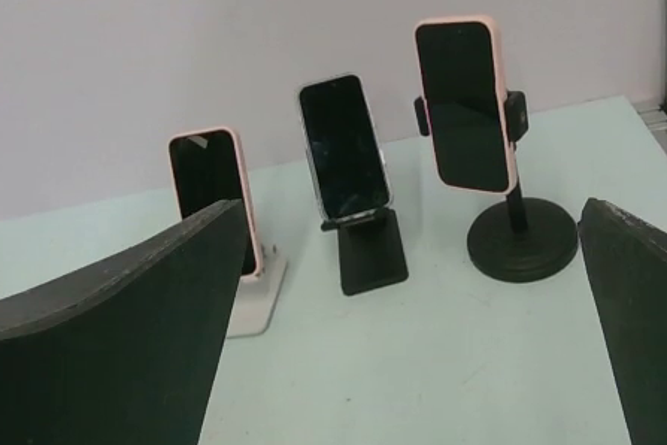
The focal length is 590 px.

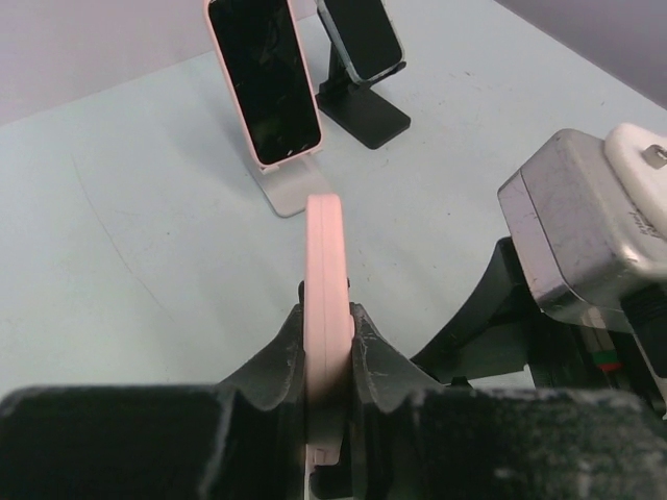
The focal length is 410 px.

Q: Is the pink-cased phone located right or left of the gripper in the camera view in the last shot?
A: Left
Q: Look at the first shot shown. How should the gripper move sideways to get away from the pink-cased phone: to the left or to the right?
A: Left
